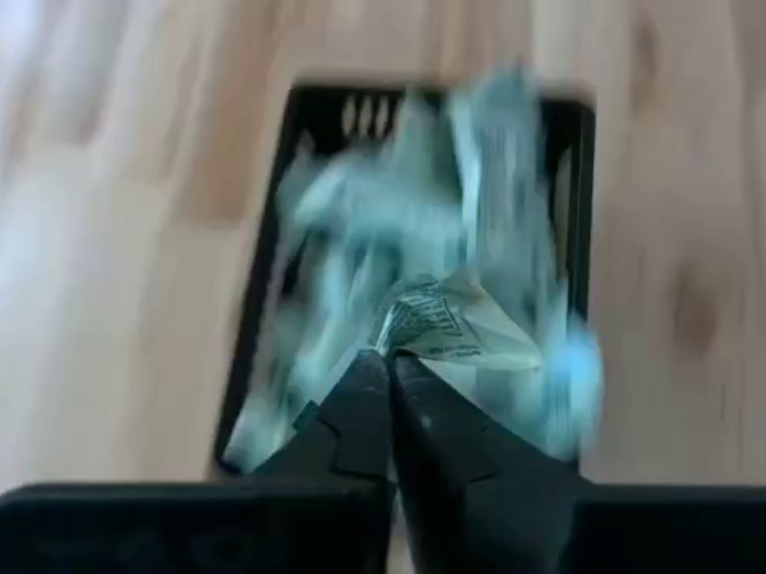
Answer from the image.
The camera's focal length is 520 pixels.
The forward offset of the black tray at <318, 106> from the gripper's fingertips along the tool axis is 13 cm.
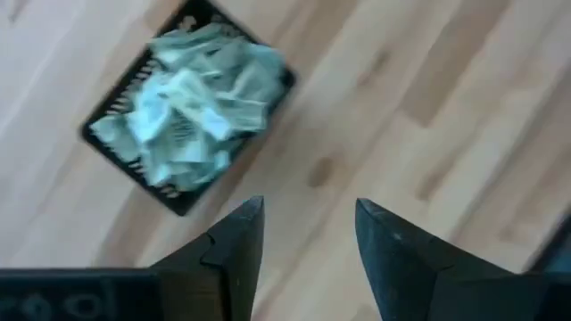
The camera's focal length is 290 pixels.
The forward offset of the black tray at <199, 16> from the gripper's fingertips along the tool axis is 16 cm.
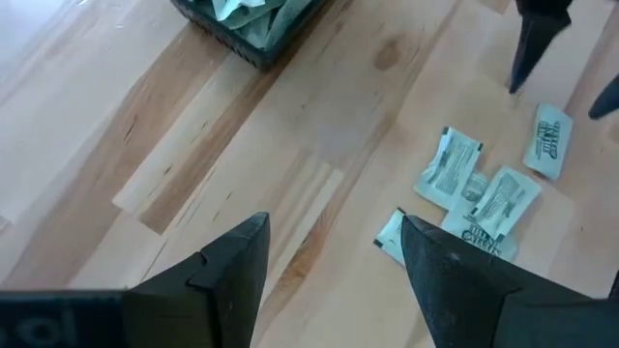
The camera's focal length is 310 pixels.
The forward offset of the black tray at <263, 58> from the gripper's fingertips along the tool axis is 13 cm.
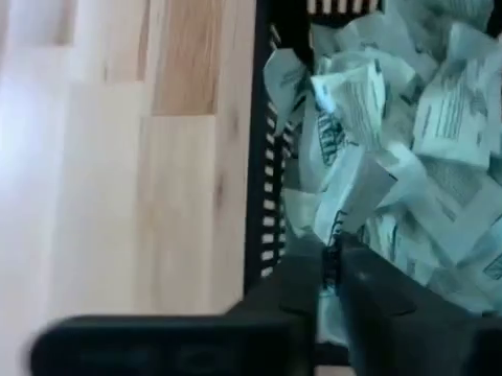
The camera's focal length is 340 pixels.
The forward offset of the bin at <284, 16> from the gripper's fingertips along the tool axis is 6 cm.
